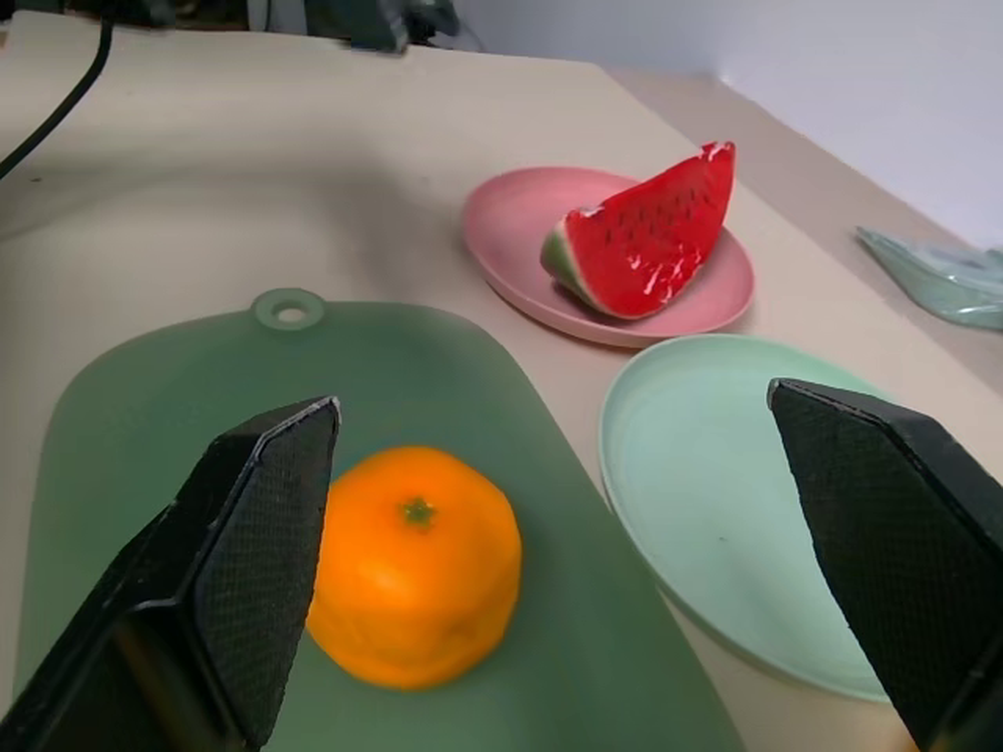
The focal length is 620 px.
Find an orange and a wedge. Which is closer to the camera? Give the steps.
Orange: at (416, 564), depth ≈ 17.3 cm
Wedge: at (644, 237), depth ≈ 37.6 cm
Depths: 17.3 < 37.6
Closer to the camera: orange
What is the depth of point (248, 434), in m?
0.077
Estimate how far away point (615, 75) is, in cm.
76.5
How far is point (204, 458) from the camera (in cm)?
7.3
